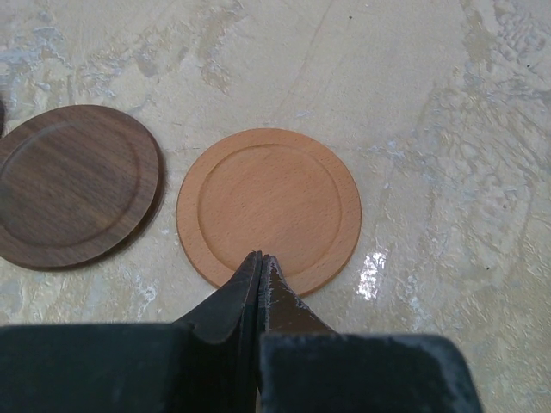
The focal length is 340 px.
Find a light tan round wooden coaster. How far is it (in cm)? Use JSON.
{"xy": [269, 206], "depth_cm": 16.4}
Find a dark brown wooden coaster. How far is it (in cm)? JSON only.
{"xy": [77, 195], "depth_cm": 16.2}
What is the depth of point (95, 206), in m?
0.16
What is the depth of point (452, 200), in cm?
17.7
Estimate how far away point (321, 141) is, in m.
0.19
